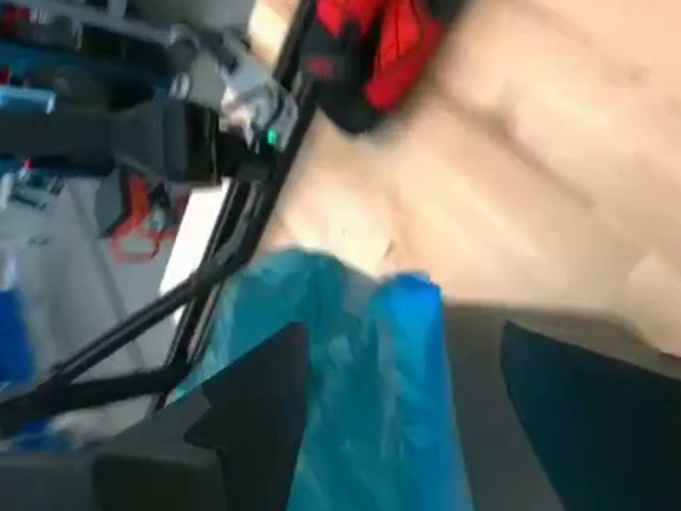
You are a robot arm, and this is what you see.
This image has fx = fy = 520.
**Which object has the greater depth, point <491, 270> or point <146, 275>? Reply in plain English.**
That would be point <146, 275>.

**Which has more distance from the camera: point <527, 334> or point <621, 272>? Reply in plain English.**
Point <621, 272> is deeper.

**Tell me if point <492, 7> is beyond 90 cm from the camera.**
No.

**Looking at this photo, would you say point <118, 276> is nearer to the camera than point <367, 205>?**
No.

**How far is point <621, 272> to point <527, 334>? Reply in plain English.**
Somewhere around 27.4 cm.

